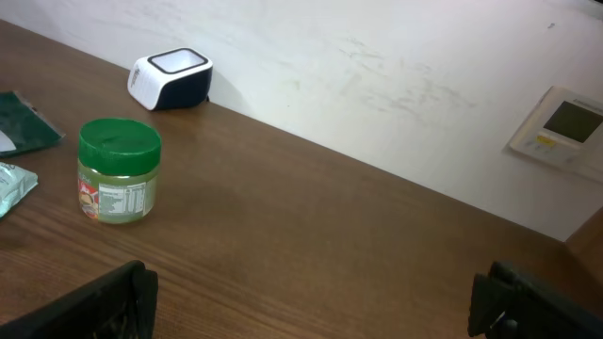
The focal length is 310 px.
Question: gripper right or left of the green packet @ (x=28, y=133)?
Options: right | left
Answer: right

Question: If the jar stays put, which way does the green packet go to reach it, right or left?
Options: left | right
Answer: right

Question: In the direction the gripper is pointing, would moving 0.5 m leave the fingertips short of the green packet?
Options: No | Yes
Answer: No

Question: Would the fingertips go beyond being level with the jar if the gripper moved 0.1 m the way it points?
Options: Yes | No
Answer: No

